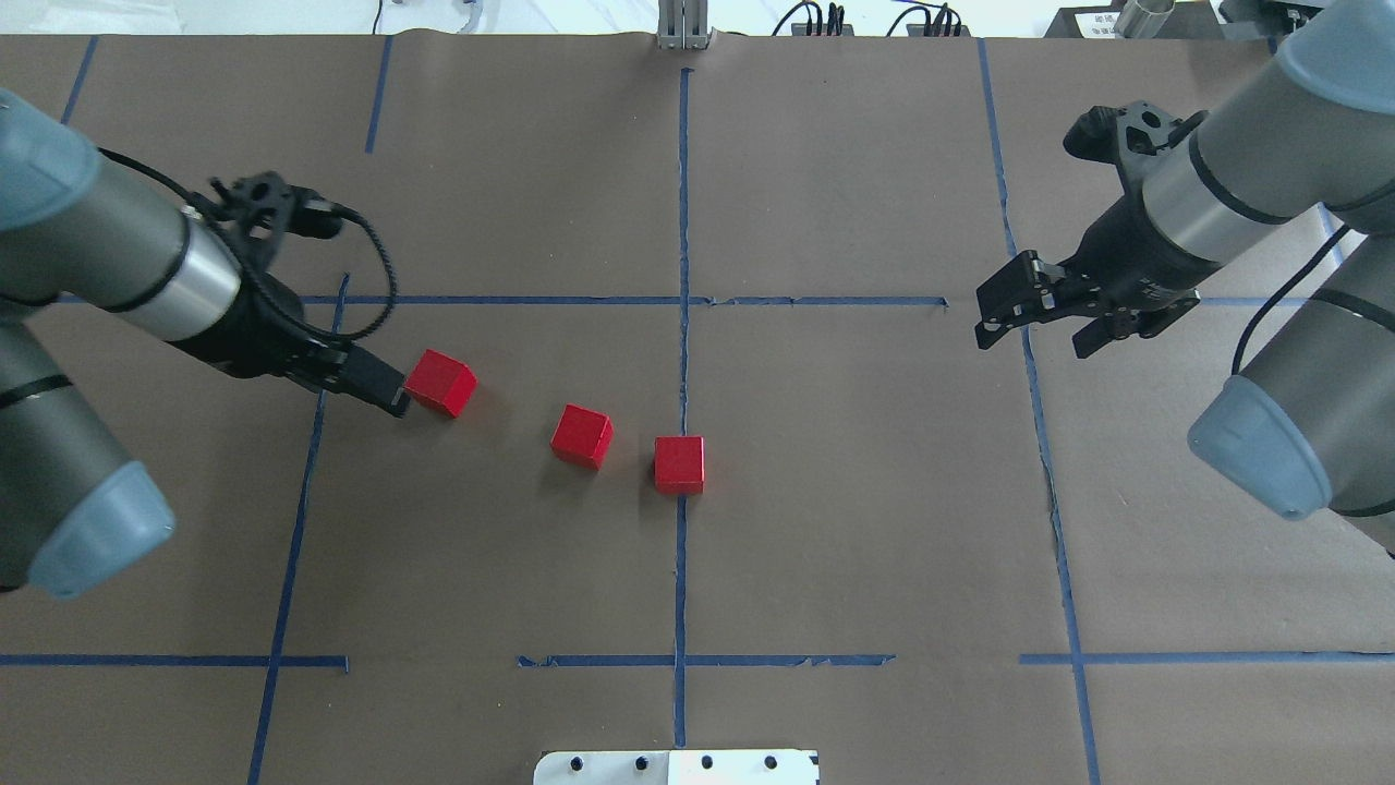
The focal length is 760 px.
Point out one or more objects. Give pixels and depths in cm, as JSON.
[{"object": "aluminium frame post", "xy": [681, 24], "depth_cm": 99.0}, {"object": "metal cup", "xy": [1137, 19], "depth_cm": 107.8}]
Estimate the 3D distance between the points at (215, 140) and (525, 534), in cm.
66.8
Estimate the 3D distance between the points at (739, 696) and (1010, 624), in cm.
28.4
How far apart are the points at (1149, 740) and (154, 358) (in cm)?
112.2
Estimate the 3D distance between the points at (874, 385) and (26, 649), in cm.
90.8
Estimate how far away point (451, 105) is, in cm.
99.3
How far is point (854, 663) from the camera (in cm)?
75.7
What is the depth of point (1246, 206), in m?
0.423
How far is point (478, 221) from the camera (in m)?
0.933
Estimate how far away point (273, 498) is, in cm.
81.2
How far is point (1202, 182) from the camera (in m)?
0.434
